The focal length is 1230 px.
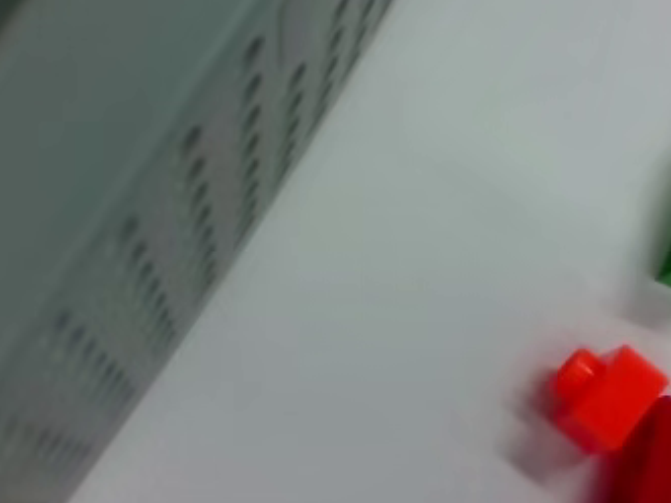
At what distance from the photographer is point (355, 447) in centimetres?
22.0

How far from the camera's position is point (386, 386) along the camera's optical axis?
0.22m

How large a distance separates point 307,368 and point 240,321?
0.01 m

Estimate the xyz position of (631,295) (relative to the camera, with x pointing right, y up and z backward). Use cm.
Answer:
(5.4, -0.8, -23.0)

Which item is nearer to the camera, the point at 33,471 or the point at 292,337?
the point at 33,471

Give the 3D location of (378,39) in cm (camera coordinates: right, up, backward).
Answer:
(0.8, 4.1, -23.6)

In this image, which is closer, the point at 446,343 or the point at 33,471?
the point at 33,471

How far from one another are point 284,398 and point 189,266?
7.1cm

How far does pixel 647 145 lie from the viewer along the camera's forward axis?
23.7cm

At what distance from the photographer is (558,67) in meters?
0.24

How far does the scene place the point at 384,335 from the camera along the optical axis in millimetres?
225

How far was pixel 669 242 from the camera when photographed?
0.23 meters

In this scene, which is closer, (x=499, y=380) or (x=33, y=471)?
(x=33, y=471)

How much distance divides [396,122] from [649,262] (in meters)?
0.05

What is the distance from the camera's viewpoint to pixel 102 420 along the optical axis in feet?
0.57

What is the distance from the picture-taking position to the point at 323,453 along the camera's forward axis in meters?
0.22

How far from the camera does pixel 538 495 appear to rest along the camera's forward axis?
0.726 feet

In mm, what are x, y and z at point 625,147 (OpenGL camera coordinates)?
(55, 20, -236)

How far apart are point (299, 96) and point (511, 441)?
3.73 inches

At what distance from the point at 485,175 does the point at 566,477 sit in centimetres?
5.7
